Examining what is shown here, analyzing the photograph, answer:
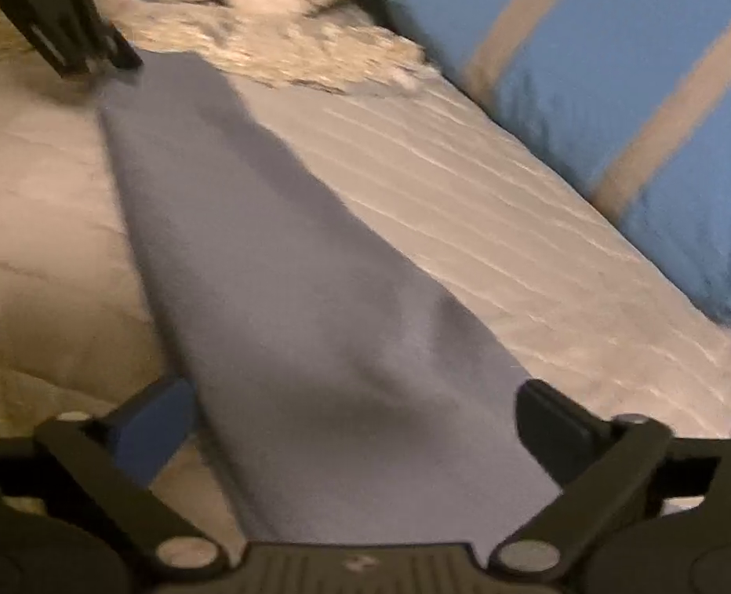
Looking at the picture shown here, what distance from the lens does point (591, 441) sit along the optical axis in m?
0.10

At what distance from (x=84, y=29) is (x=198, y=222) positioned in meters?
0.15

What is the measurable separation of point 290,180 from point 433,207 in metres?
0.14

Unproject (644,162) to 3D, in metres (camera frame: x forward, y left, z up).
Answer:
(0.508, -0.270, 0.126)

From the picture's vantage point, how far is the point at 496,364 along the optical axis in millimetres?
268

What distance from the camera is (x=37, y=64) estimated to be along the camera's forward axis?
0.34m

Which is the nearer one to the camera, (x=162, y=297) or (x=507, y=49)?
(x=162, y=297)

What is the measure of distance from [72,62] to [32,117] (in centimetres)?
4.5

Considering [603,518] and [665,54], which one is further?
[665,54]

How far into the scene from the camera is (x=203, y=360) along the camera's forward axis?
0.21 m

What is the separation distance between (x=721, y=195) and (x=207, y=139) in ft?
1.47

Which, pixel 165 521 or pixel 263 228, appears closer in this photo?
pixel 165 521

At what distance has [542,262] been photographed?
43.6cm

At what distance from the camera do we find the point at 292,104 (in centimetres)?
45.7

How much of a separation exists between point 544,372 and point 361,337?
0.13 m

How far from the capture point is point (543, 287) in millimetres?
403

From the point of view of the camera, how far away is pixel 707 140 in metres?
0.47

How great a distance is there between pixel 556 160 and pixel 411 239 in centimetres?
29.0

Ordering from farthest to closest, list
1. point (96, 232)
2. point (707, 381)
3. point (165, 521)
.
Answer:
point (707, 381) → point (96, 232) → point (165, 521)

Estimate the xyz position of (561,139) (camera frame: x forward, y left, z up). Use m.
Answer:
(0.564, -0.203, 0.160)

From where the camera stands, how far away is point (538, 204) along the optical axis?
52.3cm

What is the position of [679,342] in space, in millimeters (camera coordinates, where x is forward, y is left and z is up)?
(413, -247, -40)

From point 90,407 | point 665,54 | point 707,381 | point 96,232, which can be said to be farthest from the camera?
point 665,54
